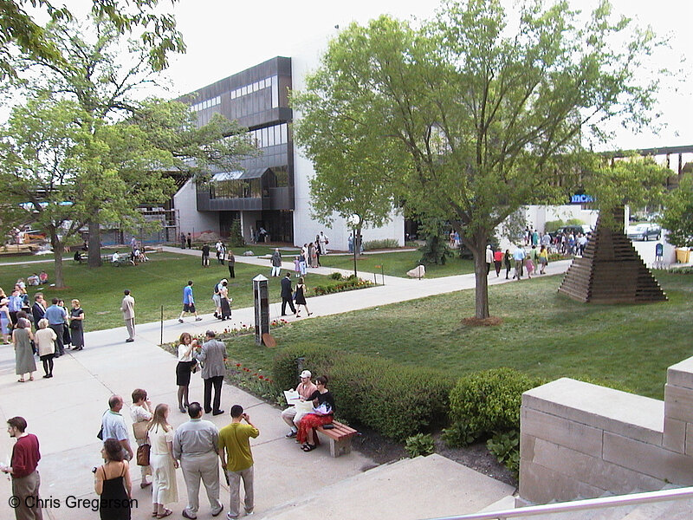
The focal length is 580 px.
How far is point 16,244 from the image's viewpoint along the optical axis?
51219 mm

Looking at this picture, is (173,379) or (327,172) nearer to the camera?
(173,379)

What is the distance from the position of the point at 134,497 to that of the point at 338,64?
11790 mm

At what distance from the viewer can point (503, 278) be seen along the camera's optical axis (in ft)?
87.0

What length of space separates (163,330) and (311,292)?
24.2ft

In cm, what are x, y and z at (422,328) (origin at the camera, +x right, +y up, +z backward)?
(213, -193, -1627)

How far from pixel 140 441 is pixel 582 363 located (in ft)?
27.6

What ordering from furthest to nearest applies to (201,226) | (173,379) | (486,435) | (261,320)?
(201,226), (261,320), (173,379), (486,435)

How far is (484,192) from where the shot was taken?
1412 cm

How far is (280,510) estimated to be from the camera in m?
6.53

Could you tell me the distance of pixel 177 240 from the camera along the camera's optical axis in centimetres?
6050

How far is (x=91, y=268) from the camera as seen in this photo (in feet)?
121

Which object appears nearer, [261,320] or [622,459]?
[622,459]

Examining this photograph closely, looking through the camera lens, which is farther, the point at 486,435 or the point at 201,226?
the point at 201,226

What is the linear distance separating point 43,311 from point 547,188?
1378 cm

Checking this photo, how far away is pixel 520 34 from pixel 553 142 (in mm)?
2896

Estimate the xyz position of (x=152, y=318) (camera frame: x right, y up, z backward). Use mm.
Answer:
(-6801, -2045, -20281)

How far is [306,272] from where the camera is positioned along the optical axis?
2917cm

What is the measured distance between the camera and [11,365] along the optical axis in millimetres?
14203

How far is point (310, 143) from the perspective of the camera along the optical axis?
54.9ft

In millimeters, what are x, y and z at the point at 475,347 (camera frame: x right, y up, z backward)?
(3054, -2067, -13766)

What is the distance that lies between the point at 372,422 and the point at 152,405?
174 inches

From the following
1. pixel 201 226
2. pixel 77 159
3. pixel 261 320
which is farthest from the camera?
pixel 201 226
